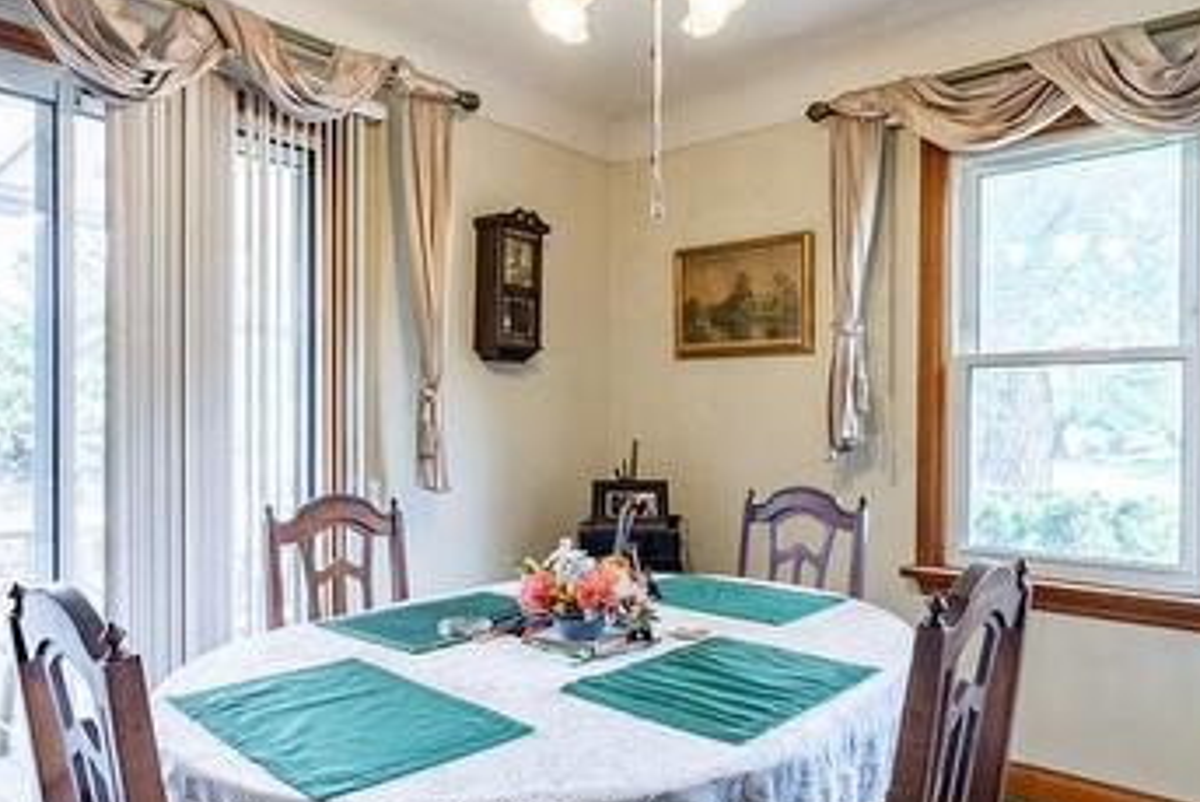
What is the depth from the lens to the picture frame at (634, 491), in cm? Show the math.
Edges: (590, 499), (669, 497)
True span across the line of sight ≈ 32.1 cm
Span in the image = √((669 - 590)² + (499 - 497)²) = 79 px
Focal length ≈ 860 px
Distance from the camera = focal length × true span / span in the image = 860 × 32.1 / 79 = 349.4 cm
